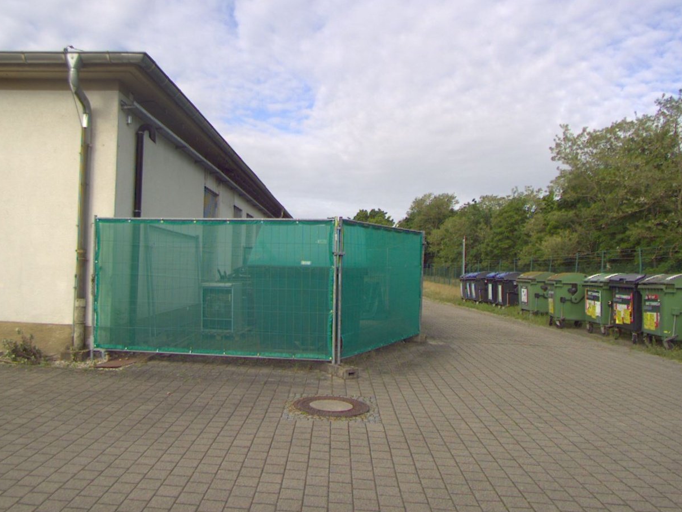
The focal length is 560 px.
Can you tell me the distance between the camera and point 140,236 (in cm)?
897

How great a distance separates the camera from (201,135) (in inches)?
456

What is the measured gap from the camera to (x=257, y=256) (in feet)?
24.5

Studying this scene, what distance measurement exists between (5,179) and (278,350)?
4.68m

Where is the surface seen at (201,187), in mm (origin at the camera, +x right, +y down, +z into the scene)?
(-3445, -1618, 13410)

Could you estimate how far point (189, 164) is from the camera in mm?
12032

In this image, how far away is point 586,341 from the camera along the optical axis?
11.7 m

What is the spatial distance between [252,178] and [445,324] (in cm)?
768

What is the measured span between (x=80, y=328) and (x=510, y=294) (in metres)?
16.7

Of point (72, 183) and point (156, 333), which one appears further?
point (156, 333)

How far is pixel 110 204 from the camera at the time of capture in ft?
25.3

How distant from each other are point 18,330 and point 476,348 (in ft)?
24.2

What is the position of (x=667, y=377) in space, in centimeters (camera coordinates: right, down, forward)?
(439, 159, 813)

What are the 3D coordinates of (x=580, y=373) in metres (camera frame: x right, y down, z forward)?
(3.20, 1.54, 7.94)

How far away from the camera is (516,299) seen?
18.8 meters

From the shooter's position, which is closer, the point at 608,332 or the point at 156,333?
the point at 156,333

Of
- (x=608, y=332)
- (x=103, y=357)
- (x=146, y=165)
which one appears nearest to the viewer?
(x=103, y=357)

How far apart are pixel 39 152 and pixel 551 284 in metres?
12.7

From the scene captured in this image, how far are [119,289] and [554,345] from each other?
7.85 meters

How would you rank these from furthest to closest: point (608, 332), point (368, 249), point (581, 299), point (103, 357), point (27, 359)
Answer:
point (581, 299)
point (608, 332)
point (368, 249)
point (103, 357)
point (27, 359)

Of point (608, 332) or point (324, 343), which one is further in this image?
point (608, 332)

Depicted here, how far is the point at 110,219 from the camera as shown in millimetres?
7572

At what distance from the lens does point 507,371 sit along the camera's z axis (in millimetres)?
7885
